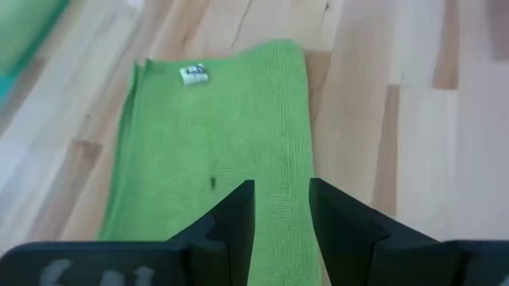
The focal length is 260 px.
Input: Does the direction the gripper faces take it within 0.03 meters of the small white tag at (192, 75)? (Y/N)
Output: N
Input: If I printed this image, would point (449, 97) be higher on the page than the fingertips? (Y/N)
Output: Y
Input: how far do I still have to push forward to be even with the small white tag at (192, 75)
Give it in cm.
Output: 12.4 centimeters
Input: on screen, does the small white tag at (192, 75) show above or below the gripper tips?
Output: above
